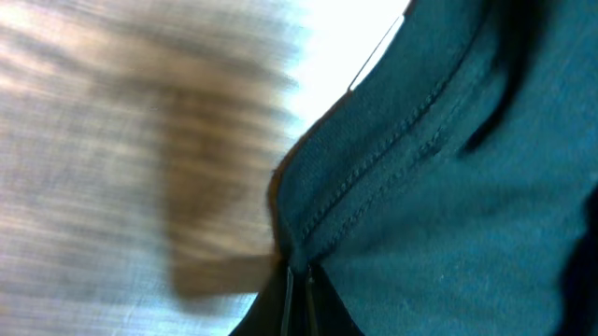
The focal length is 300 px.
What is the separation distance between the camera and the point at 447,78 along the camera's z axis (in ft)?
0.303

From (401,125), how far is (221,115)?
0.053 m

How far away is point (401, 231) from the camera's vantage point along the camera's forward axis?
9.6 centimetres

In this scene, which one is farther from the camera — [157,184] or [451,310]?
[451,310]

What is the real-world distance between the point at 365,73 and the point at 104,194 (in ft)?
0.270

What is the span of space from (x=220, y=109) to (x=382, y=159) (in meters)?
0.050

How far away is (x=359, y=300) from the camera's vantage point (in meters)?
0.101

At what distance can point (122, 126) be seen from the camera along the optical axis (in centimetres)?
8.2

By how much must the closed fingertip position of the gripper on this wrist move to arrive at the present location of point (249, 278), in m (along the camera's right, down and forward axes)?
(-0.015, 0.001, 0.000)

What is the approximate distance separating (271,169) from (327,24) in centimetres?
4.4

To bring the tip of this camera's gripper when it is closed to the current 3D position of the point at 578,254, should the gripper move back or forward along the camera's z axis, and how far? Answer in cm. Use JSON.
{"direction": "forward", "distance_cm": 1.8}

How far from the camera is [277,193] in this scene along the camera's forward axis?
91mm

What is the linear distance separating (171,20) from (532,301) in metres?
0.155

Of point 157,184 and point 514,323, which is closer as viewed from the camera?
point 157,184

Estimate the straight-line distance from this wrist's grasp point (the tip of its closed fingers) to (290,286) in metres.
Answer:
0.016

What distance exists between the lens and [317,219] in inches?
3.69

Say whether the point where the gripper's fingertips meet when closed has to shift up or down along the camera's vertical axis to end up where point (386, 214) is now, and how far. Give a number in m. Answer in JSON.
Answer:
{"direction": "up", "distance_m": 0.019}

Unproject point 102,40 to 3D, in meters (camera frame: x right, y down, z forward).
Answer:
(-0.051, -0.033, 0.078)

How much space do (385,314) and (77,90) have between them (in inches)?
4.54

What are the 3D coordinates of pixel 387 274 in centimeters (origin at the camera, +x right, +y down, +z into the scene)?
(2.8, 3.5, 9.9)

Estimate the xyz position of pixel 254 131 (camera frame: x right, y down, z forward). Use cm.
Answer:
(-1.3, -1.1, 8.7)

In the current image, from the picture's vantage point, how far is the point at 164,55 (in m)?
0.080

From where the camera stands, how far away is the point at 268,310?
0.206 ft

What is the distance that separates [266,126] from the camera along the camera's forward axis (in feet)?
0.284
